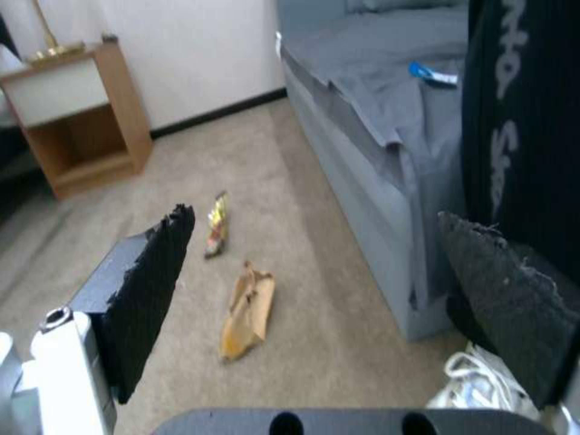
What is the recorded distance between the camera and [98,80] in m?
1.281

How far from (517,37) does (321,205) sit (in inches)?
26.91

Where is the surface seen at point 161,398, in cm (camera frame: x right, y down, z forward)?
(-26.4, 27.3, 59.6)

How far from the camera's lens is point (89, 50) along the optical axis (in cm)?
125.9

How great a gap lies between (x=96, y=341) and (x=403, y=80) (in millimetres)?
574

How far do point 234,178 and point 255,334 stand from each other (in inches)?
26.65

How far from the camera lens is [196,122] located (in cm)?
181.6

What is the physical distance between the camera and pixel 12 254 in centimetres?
114.7

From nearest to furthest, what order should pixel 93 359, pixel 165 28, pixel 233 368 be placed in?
pixel 93 359, pixel 233 368, pixel 165 28

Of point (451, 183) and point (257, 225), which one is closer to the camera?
point (451, 183)

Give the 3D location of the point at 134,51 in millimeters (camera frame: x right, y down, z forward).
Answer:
(-868, -700, 1623)

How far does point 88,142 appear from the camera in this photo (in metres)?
1.634

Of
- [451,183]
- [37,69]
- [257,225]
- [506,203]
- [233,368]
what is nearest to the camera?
[506,203]

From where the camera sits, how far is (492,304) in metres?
0.091

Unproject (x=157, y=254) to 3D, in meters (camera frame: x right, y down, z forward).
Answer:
(-0.041, 0.008, 0.091)

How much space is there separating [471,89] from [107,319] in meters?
0.400

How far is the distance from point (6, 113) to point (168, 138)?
69.4 centimetres

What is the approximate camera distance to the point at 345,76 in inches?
24.96

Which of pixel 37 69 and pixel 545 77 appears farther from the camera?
pixel 37 69

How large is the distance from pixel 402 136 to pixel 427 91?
0.153 metres

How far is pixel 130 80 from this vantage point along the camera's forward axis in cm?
158.4

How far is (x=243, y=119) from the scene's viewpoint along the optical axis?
1.719m

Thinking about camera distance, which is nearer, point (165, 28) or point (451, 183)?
point (451, 183)
